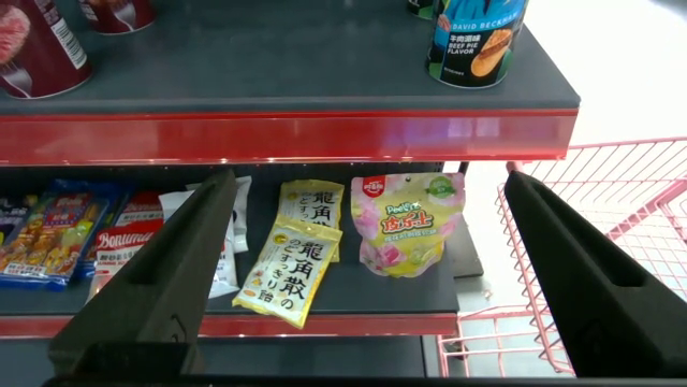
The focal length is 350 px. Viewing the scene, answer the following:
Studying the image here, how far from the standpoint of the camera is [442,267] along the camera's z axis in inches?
27.45

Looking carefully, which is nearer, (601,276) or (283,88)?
(601,276)

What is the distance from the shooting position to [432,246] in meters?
0.627

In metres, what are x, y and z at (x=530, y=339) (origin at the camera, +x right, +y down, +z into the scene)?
(0.591, 0.453, 1.097)

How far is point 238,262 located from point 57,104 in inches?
17.75

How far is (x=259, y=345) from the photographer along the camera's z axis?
98.5 centimetres

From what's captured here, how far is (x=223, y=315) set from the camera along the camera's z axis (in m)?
0.607

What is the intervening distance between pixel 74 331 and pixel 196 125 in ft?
0.737

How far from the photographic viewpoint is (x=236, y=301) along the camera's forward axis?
1.991 feet

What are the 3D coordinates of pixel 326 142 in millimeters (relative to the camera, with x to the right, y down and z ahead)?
(-11, -40, 276)

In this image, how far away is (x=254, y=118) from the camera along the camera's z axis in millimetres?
267

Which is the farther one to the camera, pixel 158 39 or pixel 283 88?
pixel 158 39

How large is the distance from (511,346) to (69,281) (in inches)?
45.55

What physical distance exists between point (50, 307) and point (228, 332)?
12.17 inches

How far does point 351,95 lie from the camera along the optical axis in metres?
0.274

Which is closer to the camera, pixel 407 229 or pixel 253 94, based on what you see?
pixel 253 94

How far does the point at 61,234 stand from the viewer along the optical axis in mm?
674
